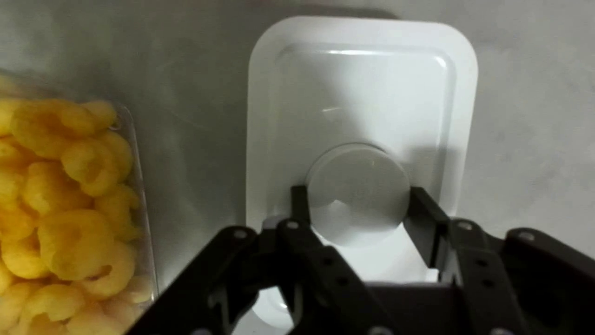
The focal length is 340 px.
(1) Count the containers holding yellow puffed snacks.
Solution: One
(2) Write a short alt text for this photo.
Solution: A black gripper holds a round, pale object over a white rectangular tray, beside a clear container of yellow puffs on a grey surface.
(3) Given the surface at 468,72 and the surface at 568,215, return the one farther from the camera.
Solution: surface at 568,215
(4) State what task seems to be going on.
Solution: Picking up or placing a round object at a white tray
